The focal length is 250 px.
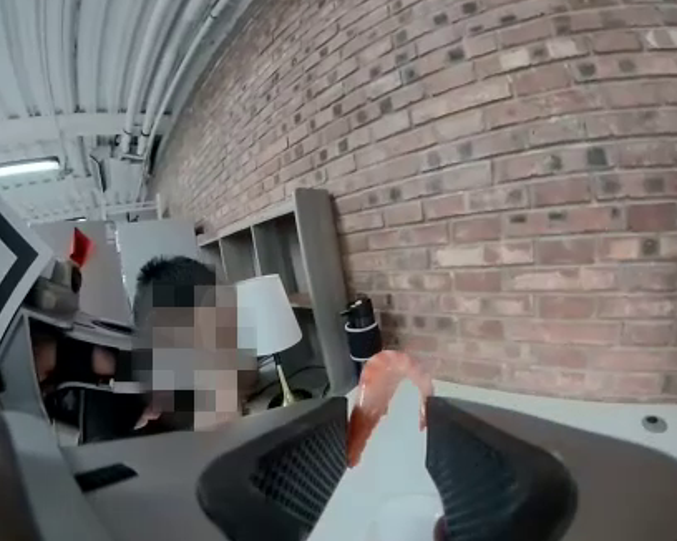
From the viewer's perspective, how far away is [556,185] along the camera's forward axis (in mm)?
351

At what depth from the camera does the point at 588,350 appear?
34.2 centimetres

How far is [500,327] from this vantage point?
0.478 m

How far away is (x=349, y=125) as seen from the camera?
2.191 feet

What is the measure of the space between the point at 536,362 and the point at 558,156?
0.437 meters

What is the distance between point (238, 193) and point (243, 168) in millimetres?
130

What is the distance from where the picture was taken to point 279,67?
2.767 ft

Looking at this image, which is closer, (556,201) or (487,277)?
(556,201)

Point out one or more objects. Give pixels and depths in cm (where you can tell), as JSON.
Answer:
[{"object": "shrimp", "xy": [382, 402], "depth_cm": 11.1}, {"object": "plate", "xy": [400, 540]}]

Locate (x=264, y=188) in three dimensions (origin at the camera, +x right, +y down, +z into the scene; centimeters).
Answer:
(-31.1, -33.8, 102.4)

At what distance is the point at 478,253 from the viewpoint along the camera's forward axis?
19.20 inches

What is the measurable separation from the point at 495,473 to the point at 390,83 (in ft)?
2.431

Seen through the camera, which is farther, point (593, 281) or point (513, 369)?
point (513, 369)

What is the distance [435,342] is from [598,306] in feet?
1.285

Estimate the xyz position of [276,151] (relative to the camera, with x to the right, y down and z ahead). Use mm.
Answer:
(-249, -454, 930)

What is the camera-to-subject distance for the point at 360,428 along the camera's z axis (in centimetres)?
10.8

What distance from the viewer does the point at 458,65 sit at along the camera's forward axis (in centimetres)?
42.7

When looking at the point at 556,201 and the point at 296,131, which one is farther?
the point at 296,131
